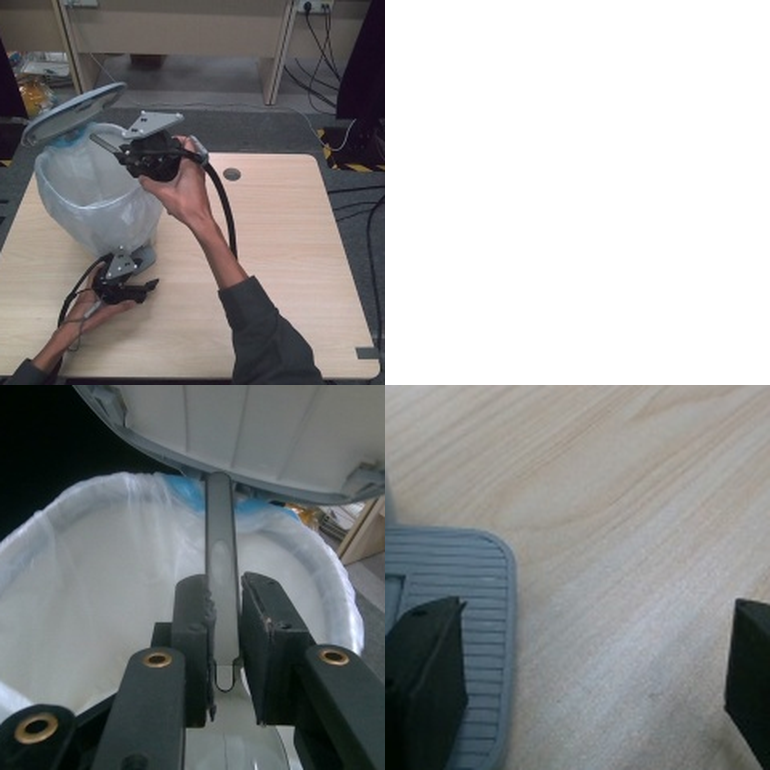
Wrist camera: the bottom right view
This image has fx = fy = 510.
Distance from the surface at [574, 411] to the ribbed grey foot pedal at [488, 629] (cm)? No need to be exact. Number only. -> 10
depth of the ribbed grey foot pedal at [488, 629]
Use cm. No need to be exact. Number only. -> 12
Depth reading at the surface at [578, 599] (cm)? No need to be exact. Number only. -> 14
Tell me the distance from the viewpoint to the surface at [490, 722]. Use cm. No need to be exact. Number only. -> 10
camera distance: the surface at [574, 411] less than the surface at [444, 523]? -> No.
For this image, determine the depth of the surface at [704, 444]. Use cm. No need to be exact. Number only. -> 18
What is the distance between the camera and the surface at [662, 534] (cm)? No need to be exact. Number only. -> 15
What's the range from the camera to the surface at [446, 437] (cm)? No need to be exact. Number only. -> 18
